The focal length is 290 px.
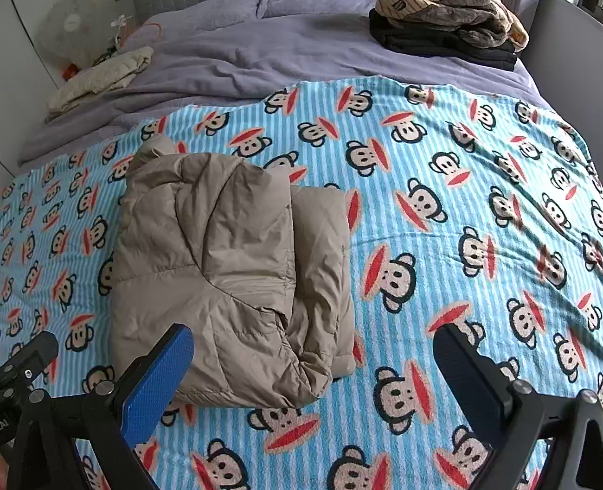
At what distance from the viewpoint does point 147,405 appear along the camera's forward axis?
71 millimetres

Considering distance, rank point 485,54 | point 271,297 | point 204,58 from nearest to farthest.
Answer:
point 271,297 → point 485,54 → point 204,58

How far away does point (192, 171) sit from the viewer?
32.0 centimetres

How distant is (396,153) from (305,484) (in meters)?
0.50

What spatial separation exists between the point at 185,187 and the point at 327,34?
2.292 feet

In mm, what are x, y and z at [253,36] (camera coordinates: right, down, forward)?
(-158, -649, 711)

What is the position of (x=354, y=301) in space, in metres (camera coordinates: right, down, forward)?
(0.065, 0.071, 0.348)

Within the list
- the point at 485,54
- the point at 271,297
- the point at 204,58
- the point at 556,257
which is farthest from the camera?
the point at 204,58

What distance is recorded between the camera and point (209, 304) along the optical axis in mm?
252

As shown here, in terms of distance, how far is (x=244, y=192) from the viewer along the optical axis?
271 millimetres

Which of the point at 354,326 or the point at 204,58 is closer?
the point at 354,326

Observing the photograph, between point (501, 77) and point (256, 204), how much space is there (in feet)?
2.54

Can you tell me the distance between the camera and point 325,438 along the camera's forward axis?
0.27 metres

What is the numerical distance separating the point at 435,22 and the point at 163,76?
2.555 feet

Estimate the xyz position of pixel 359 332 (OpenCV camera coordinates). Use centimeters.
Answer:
(6.9, 10.5, 33.0)

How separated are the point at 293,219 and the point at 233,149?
0.28 metres

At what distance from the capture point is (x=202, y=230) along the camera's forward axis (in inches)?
10.94

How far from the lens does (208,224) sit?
0.919 ft

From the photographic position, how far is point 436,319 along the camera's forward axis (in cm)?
32.6

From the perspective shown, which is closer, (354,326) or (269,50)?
(354,326)

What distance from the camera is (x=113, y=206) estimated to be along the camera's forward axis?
1.562ft

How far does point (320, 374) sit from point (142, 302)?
19.4 cm

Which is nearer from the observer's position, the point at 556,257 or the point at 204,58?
the point at 556,257
